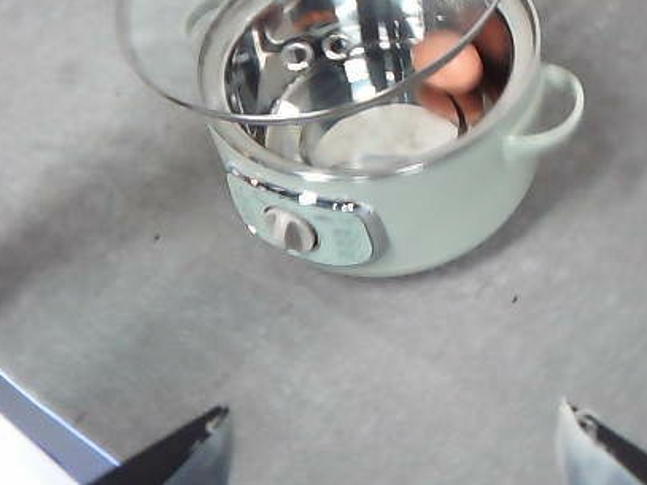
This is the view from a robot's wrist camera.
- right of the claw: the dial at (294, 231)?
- no
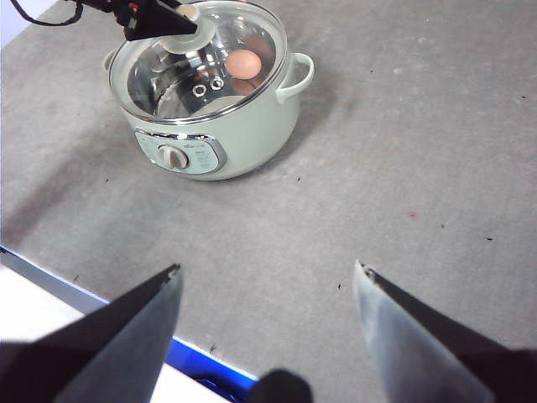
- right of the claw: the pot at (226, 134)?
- no
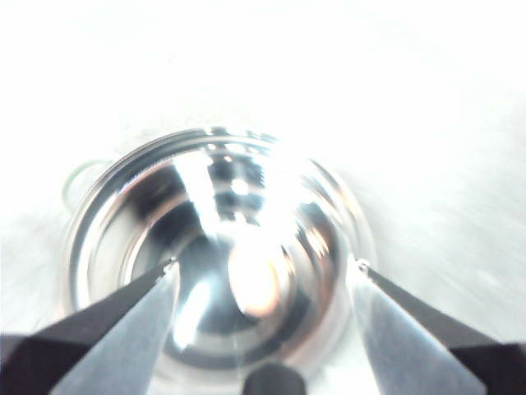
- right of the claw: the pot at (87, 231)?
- no
